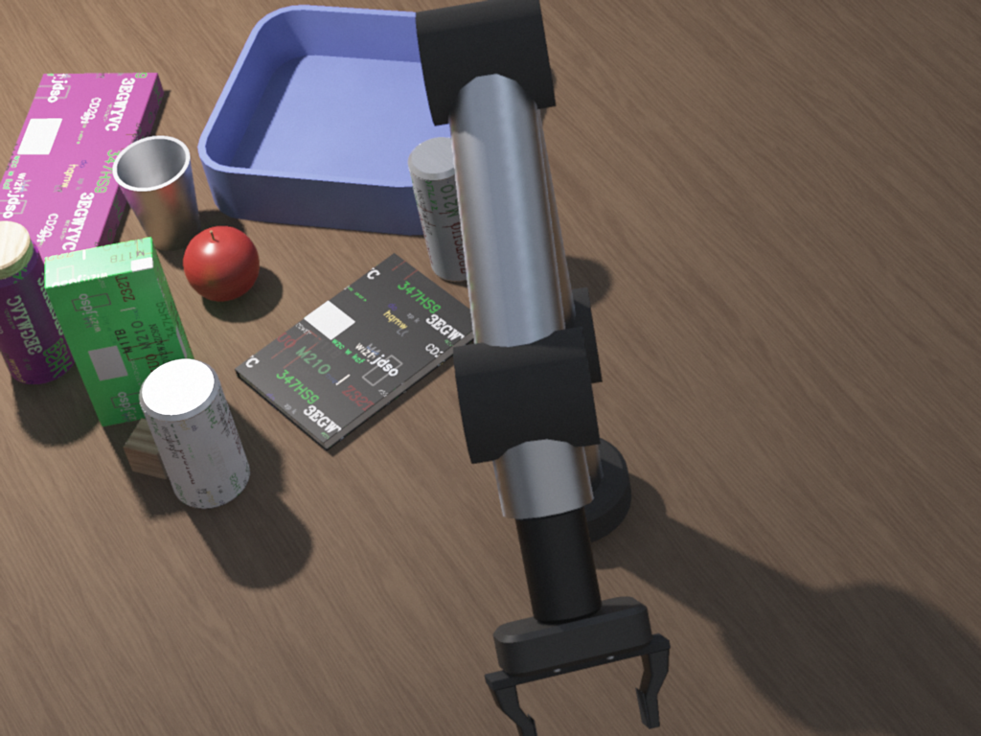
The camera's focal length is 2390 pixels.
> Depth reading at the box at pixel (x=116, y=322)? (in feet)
I'd estimate 6.5 feet.
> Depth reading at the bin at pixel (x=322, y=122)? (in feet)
I'd estimate 7.5 feet.
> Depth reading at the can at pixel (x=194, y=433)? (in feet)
I'd estimate 6.3 feet.
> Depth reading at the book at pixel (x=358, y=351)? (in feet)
I'd estimate 6.8 feet.
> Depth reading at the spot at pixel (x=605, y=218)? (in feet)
I'd estimate 7.1 feet.
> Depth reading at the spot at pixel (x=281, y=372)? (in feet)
I'd estimate 6.8 feet.
